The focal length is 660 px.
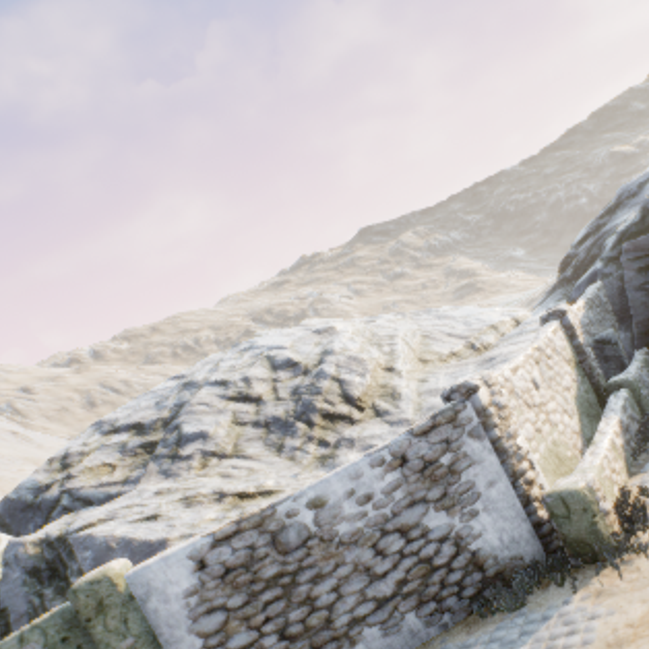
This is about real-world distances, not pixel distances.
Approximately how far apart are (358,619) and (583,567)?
11.3ft

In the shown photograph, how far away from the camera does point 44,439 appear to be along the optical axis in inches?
3057

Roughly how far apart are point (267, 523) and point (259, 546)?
0.35 meters

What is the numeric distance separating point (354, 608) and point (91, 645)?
3.62 meters

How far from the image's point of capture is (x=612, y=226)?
2465 cm

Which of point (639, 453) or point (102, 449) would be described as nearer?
point (639, 453)

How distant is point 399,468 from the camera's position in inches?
384

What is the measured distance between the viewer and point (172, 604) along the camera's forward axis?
9.68m

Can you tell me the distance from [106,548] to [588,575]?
832 centimetres

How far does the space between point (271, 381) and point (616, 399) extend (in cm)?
1003

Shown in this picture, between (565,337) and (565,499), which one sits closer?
(565,499)

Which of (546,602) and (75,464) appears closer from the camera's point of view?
(546,602)

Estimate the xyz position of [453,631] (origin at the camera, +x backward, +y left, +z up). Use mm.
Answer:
(-9369, -1931, -4609)

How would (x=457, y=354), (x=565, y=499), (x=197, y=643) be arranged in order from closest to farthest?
(x=565, y=499)
(x=197, y=643)
(x=457, y=354)

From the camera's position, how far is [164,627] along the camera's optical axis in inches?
381

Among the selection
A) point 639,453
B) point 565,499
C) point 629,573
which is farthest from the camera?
point 639,453

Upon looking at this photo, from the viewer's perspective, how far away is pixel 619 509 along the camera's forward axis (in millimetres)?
9698

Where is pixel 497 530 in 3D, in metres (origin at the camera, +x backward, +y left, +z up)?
(-9.64, -2.66, -3.18)

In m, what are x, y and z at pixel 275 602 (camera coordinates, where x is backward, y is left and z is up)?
(-9.66, 0.66, -4.08)

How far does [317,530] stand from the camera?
9719 mm

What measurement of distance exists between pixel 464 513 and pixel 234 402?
10536mm

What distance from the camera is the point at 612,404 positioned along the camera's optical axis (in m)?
13.2

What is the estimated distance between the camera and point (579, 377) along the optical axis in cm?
1421
